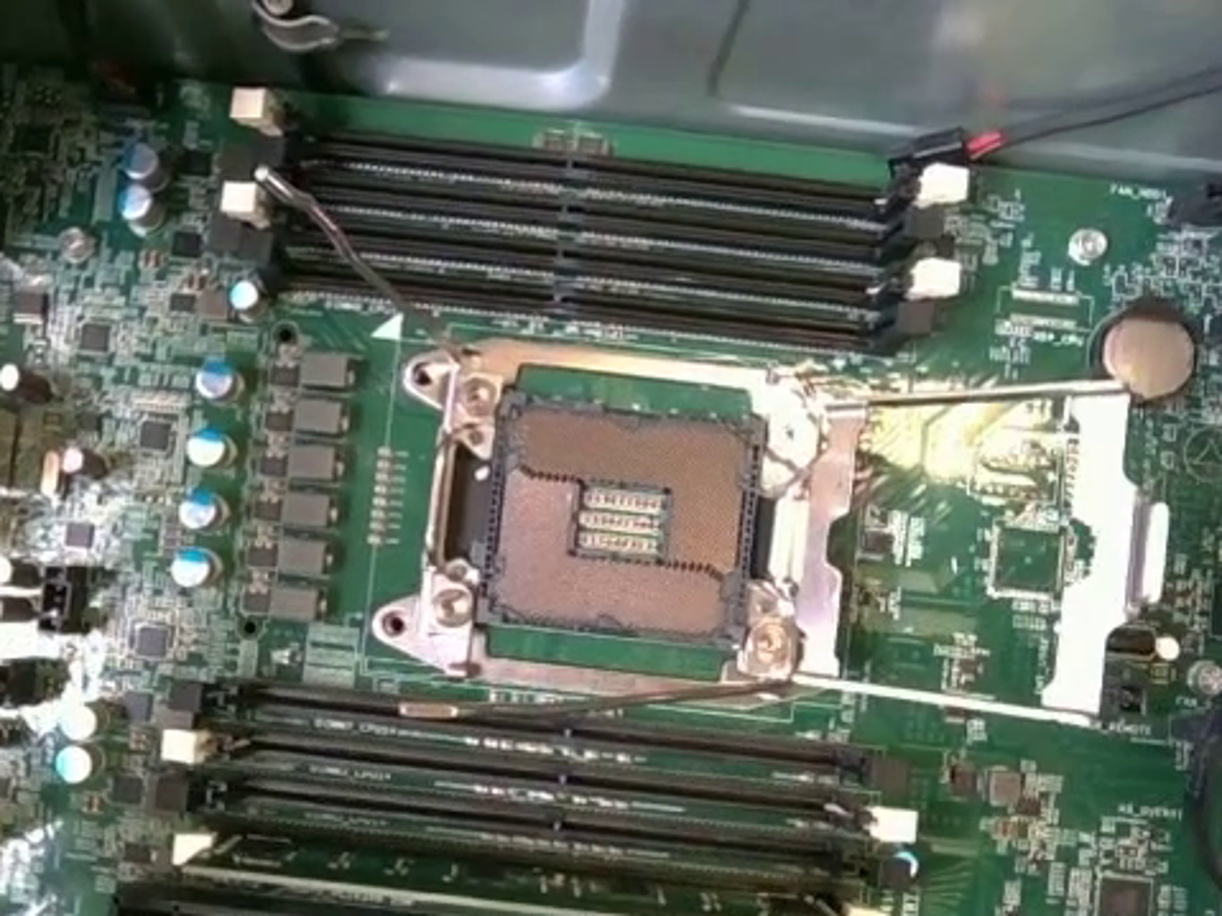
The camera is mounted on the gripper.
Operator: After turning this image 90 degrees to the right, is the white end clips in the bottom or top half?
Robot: bottom
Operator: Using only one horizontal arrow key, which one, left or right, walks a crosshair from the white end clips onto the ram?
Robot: left
